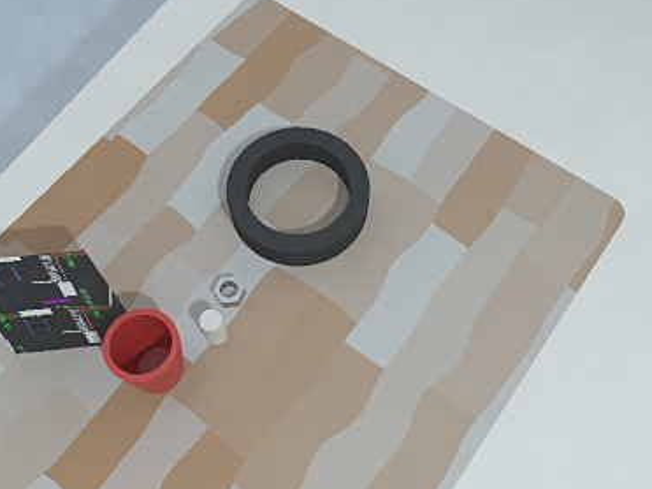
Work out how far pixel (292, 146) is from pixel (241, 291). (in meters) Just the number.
0.118
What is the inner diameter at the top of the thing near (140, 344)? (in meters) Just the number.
0.038
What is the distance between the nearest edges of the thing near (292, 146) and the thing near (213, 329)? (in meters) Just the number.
0.058
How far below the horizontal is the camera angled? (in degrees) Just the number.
65
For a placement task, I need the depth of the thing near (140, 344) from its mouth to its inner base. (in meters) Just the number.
0.049
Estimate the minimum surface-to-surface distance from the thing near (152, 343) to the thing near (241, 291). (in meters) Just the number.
0.041
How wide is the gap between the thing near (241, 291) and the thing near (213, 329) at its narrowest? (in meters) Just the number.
0.012
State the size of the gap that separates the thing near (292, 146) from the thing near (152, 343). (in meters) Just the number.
0.085
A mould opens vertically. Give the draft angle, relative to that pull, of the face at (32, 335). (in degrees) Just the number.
11
